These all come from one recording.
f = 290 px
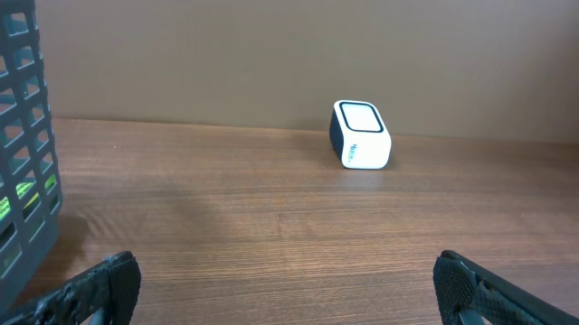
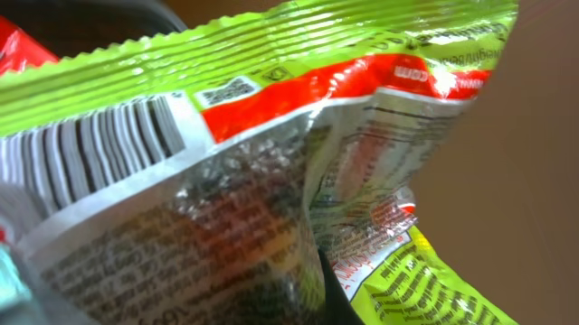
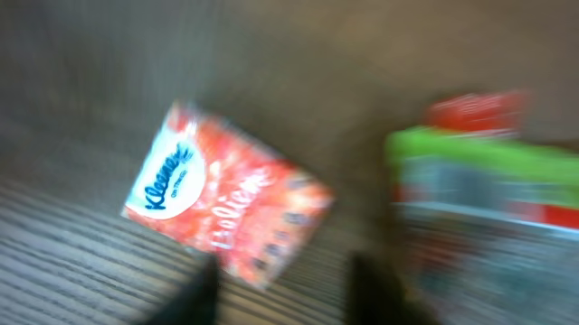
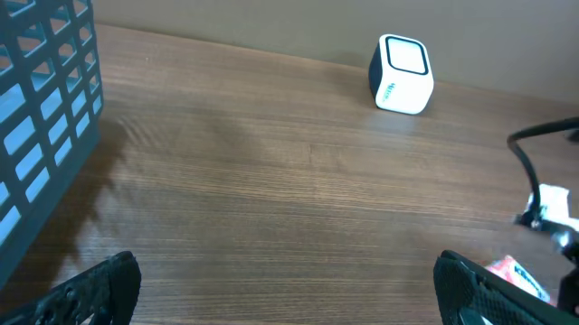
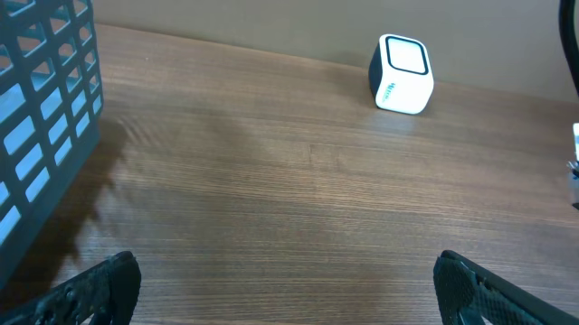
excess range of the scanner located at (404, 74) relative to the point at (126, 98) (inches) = 3.4
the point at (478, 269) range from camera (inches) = 3.1
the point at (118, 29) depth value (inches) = 20.6
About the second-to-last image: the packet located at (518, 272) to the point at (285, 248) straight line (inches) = 8.2
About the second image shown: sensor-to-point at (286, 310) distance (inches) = 2.4
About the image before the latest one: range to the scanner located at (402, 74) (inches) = 18.4
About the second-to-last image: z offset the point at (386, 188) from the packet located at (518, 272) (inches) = 3.7
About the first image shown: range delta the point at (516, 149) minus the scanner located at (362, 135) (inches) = 8.2
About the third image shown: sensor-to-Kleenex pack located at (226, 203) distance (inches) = 4.9
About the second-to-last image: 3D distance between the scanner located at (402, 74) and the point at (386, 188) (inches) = 8.5
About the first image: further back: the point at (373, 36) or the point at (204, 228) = point at (373, 36)
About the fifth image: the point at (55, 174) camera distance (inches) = 9.0
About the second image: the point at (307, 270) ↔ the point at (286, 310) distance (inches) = 0.5
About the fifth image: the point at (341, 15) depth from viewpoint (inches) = 21.4
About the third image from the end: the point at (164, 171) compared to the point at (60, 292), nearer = point at (164, 171)
